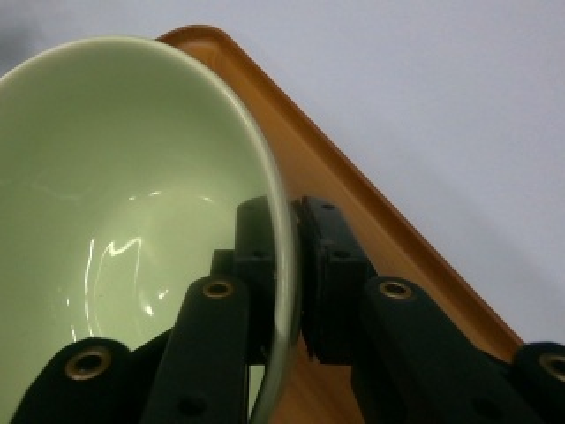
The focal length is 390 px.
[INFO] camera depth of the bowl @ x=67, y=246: 15.1 cm.
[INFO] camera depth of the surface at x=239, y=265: 7.6 cm.
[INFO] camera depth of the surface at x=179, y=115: 12.3 cm.
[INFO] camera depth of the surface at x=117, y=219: 15.6 cm.
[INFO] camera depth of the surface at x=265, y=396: 6.8 cm.
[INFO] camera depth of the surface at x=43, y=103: 11.6 cm.
